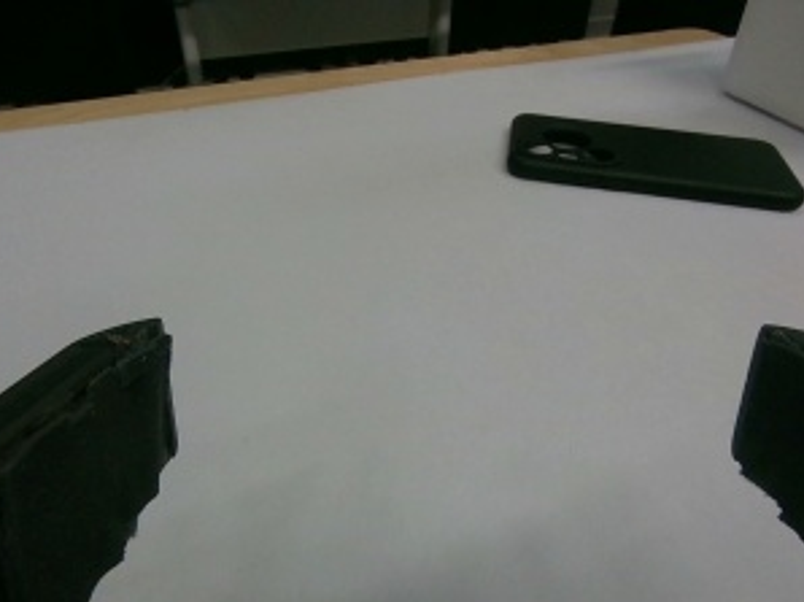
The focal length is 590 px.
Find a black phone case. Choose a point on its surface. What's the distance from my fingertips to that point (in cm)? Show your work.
Where the fingertips would meet: pixel (449, 363), depth ≈ 11.4 cm
Black phone case: pixel (702, 168), depth ≈ 33.4 cm
Forward = object depth - fingertip depth = 33.4 - 11.4 = 22.0 cm
Right of the fingertips ≈ 16.4 cm
Down from the fingertips ≈ -9.7 cm
Distance = sqrt(forward^2 + right^2 + down^2) = sqrt(22.0^2 + 16.4^2 + (-9.7)^2) = 29.1 cm
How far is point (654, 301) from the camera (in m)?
0.256
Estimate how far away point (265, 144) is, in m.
0.359
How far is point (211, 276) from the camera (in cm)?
25.7
